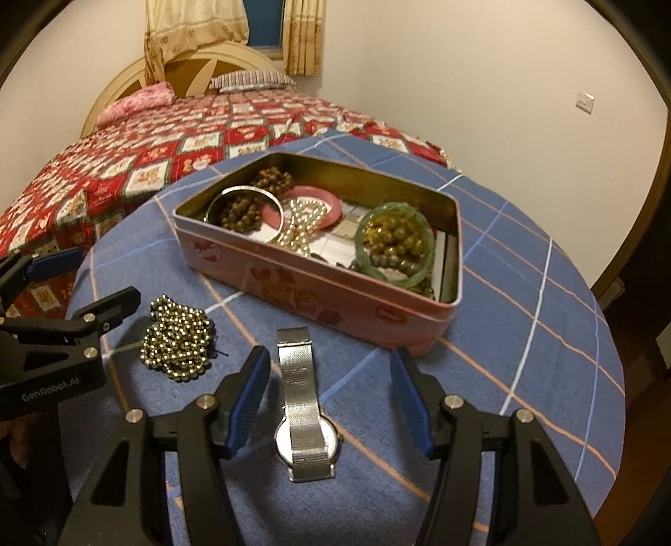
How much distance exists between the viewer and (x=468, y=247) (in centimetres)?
24.0

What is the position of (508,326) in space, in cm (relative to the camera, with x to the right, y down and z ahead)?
(14.9, 3.3, 17.1)

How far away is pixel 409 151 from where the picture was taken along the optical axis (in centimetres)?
47.7

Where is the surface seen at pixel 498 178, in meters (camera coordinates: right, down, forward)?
(0.949, -0.597, 1.101)

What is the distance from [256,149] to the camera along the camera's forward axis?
0.398 metres

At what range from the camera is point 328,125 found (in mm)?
474

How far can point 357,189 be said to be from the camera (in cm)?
25.3

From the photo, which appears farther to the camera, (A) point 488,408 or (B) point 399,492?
(A) point 488,408

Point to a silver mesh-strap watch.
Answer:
[304, 420]

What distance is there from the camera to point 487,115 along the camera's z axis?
0.987 metres

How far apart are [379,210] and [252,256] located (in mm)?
100

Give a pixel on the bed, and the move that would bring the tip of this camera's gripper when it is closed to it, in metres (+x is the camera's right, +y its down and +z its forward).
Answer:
(139, 139), offset (-0.583, -0.491, 0.404)

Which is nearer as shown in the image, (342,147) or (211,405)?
(211,405)

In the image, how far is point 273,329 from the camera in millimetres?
157

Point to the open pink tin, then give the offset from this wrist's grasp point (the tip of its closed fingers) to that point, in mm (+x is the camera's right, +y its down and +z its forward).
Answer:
[327,294], offset (-1, -32, 13)

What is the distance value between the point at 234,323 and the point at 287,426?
7.6cm

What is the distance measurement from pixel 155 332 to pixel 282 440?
0.330 ft

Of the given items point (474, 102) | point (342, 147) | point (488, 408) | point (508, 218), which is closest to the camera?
point (488, 408)

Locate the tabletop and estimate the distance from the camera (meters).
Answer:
(524, 336), 0.165 meters

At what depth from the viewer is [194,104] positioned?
1.002 m

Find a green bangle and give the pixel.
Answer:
[394, 273]

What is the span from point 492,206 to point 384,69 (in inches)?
82.76

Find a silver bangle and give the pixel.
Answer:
(248, 193)
